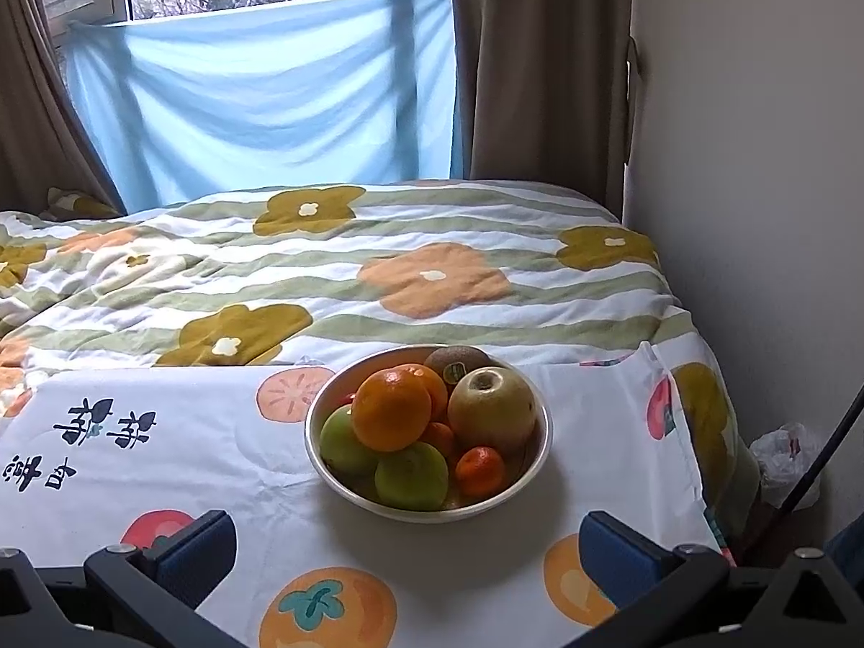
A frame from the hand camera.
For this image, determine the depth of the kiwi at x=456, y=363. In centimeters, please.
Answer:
About 47 cm
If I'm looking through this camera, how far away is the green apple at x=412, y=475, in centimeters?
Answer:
About 37 cm
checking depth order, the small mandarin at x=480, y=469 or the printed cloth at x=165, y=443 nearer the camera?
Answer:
The small mandarin
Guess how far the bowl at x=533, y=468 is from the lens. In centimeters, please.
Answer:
About 38 cm
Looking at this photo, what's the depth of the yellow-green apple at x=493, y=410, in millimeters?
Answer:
About 403 mm
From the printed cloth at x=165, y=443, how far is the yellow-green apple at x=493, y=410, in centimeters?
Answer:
About 30 cm
